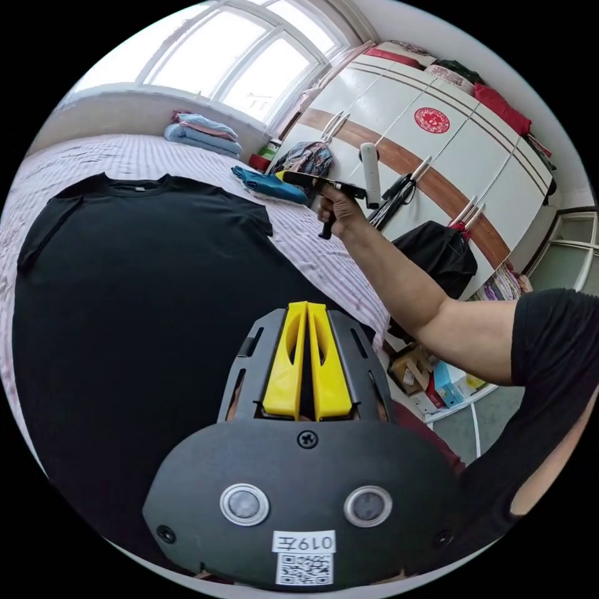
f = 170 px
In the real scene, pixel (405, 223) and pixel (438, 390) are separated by 1.762m, point to point.
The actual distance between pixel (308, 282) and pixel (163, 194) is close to 0.506m.
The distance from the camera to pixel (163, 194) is 0.354m.
